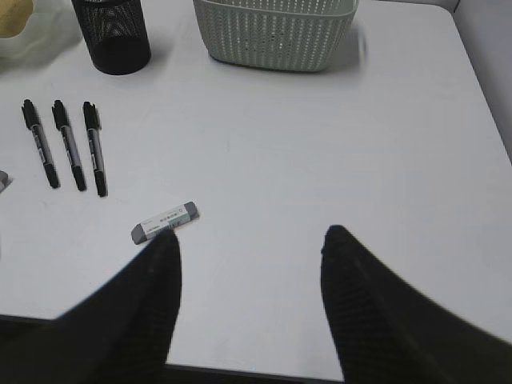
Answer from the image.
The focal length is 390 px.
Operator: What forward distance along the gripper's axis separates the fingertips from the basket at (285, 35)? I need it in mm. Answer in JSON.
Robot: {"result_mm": 396}
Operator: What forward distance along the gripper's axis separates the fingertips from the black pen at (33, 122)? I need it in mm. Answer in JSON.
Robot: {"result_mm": 331}
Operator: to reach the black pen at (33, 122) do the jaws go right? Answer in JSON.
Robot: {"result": false}
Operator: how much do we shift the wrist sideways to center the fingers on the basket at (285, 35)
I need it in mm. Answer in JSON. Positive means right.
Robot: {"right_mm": 45}
